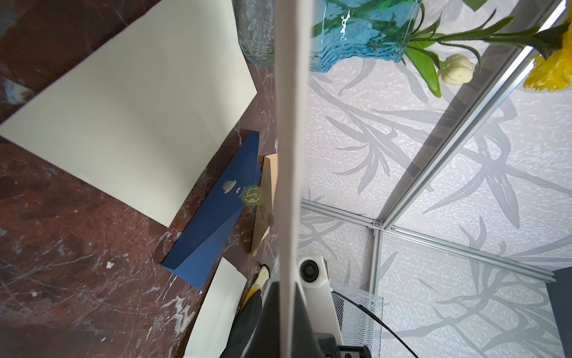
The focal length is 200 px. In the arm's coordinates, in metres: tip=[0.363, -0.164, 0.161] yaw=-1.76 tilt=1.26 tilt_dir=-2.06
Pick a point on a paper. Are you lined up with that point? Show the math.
Paper: at (134, 121)
Spot straight below the gripper: (69, 208)
Error right in the picture ≈ 0.064 m
Error up in the picture ≈ 0.027 m
Picture right, in the arm's axes = (cos(yaw), sin(yaw)) = (cos(-1.76), sin(-1.76)) = (-0.188, -0.982)
Picture up, in the arm's axes = (-sin(yaw), cos(yaw)) = (0.982, -0.188)
Move = error right · picture right + error up · picture up = 0.064 · (-0.188, -0.982) + 0.027 · (0.982, -0.188) = (0.014, -0.068) m
New position = tip + move = (0.363, -0.164) + (0.014, -0.068) = (0.377, -0.232) m
Distance to move = √(0.014² + (-0.068)²) = 0.069 m
Lined up (within 0.02 m)? 0.069 ≥ 0.02, so no
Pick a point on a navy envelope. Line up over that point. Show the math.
Navy envelope: at (219, 211)
Spot straight below the gripper: (69, 208)
Error right in the picture ≈ 0.089 m
Error up in the picture ≈ -0.099 m
Picture right, in the arm's axes = (cos(yaw), sin(yaw)) = (cos(-1.76), sin(-1.76)) = (-0.188, -0.982)
Picture up, in the arm's axes = (-sin(yaw), cos(yaw)) = (0.982, -0.188)
Move = error right · picture right + error up · picture up = 0.089 · (-0.188, -0.982) + (-0.099) · (0.982, -0.188) = (-0.114, -0.069) m
New position = tip + move = (0.363, -0.164) + (-0.114, -0.069) = (0.249, -0.233) m
Distance to move = √((-0.114)² + (-0.069)²) = 0.133 m
Lined up already (within 0.02 m)? 0.133 ≥ 0.02, so no
